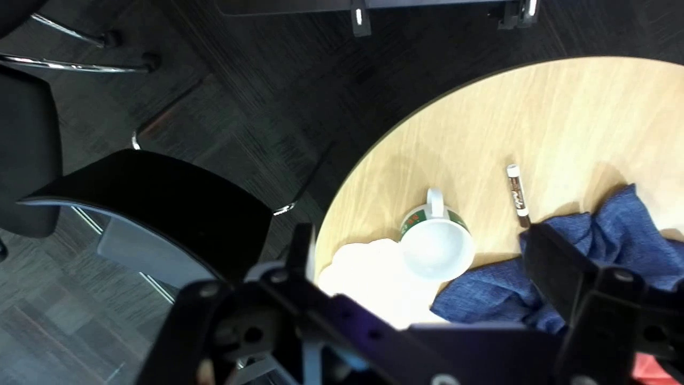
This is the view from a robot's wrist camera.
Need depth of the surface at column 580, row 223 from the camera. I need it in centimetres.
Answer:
The camera is 65.8 centimetres from the surface at column 580, row 223.
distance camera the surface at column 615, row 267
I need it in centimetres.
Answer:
About 11.8 centimetres.
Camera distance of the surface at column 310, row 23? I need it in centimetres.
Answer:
127.6 centimetres from the camera.
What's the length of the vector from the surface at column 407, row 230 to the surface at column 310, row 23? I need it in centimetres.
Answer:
I get 91.9 centimetres.
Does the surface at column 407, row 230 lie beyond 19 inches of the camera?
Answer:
Yes
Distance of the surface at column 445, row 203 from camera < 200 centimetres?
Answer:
Yes
